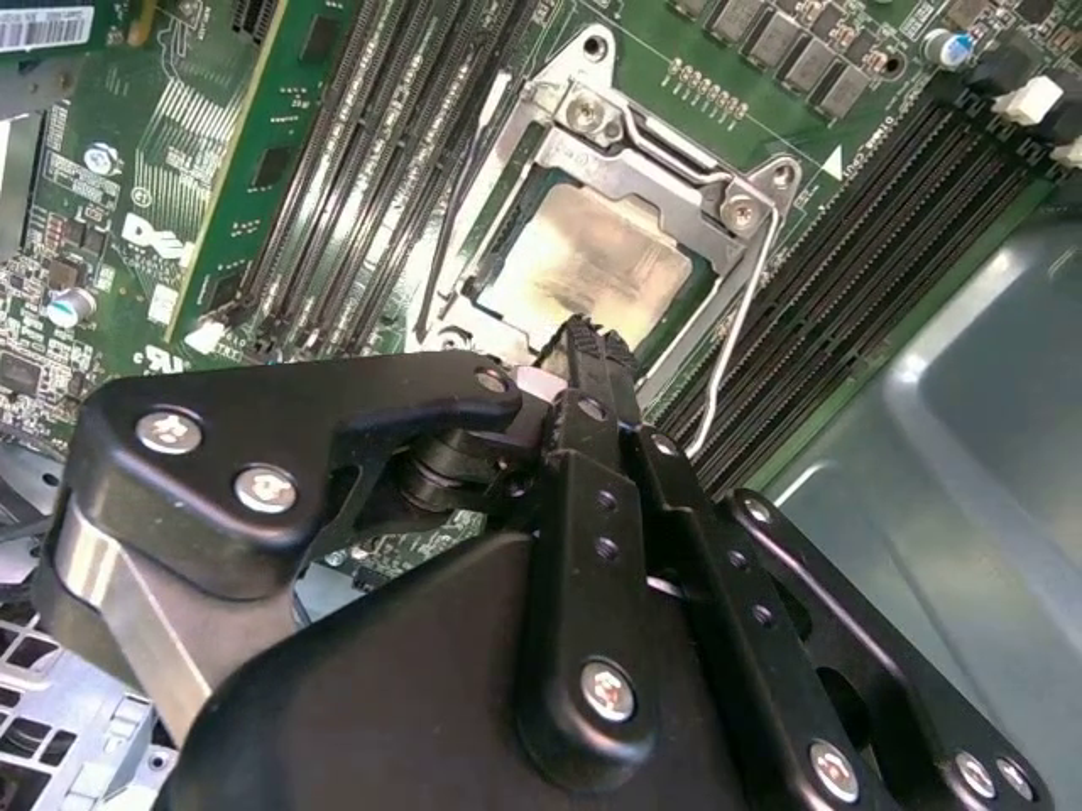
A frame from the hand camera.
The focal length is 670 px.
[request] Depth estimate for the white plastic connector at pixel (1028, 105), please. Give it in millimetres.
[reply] 141
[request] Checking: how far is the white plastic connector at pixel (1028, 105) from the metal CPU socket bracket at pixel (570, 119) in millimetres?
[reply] 98
